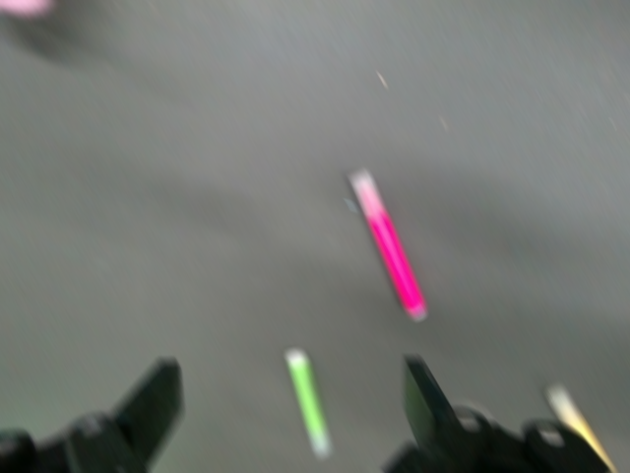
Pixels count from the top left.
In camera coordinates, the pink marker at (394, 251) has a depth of 315 mm.
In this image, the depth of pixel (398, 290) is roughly 338 mm.
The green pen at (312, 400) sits 388 mm from the camera.
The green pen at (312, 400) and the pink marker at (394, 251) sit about 184 mm from each other.
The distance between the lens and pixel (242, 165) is 312 mm.
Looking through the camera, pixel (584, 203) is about 287 mm away.
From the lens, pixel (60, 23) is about 288 mm away.
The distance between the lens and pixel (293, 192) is 316 mm.
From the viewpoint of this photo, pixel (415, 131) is 284 mm away.
